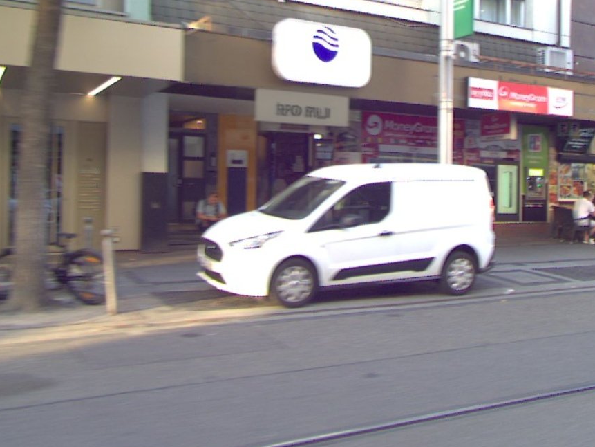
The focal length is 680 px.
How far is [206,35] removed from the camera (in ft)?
35.7

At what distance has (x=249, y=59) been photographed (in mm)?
11278

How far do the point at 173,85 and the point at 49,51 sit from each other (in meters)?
4.73

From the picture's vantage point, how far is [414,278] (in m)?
10.6

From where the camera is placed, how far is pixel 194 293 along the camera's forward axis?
29.6 ft

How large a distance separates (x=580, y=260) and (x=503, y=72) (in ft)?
13.1

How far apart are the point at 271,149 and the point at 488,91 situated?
9829 millimetres

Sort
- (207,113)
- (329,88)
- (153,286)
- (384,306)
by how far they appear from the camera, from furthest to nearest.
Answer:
1. (207,113)
2. (329,88)
3. (153,286)
4. (384,306)

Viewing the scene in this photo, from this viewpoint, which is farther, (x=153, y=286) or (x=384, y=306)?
(x=153, y=286)

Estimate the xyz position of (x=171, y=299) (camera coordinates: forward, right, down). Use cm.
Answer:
(865, -156, 91)

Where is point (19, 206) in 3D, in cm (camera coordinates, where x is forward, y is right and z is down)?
(817, -325, -20)

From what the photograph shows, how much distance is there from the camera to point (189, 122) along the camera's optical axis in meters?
19.3

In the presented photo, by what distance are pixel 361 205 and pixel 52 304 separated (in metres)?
4.56

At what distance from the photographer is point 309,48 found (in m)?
11.7

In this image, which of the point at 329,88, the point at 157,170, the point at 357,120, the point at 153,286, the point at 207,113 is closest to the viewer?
the point at 153,286

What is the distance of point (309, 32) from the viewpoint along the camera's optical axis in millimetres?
11631

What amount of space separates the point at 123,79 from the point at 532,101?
8.37 m

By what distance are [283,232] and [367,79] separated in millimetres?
4732

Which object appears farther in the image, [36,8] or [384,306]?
[384,306]

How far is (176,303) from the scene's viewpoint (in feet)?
27.6

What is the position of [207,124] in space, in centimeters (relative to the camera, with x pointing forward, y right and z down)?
(1648, -215, -231)

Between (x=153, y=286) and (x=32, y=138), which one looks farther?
(x=153, y=286)

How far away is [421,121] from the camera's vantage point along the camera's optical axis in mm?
16046
